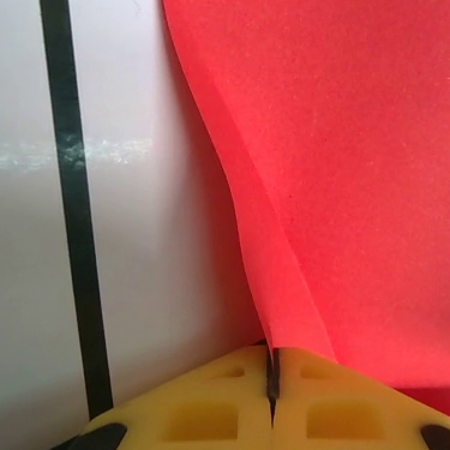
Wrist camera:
Operator: Along the tool's pointing axis, how far past the tip is the red paper at (397,106)?
Options: 0.026 m | 0.042 m | 0.067 m
Robot: 0.026 m
Operator: I need to point straight at the red paper at (397,106). How much left/right, how much up/down?
Options: left: 0.025 m / down: 0.046 m | right: 0.025 m / up: 0.046 m | right: 0.025 m / down: 0.046 m | left: 0.025 m / up: 0.046 m
Robot: right: 0.025 m / up: 0.046 m
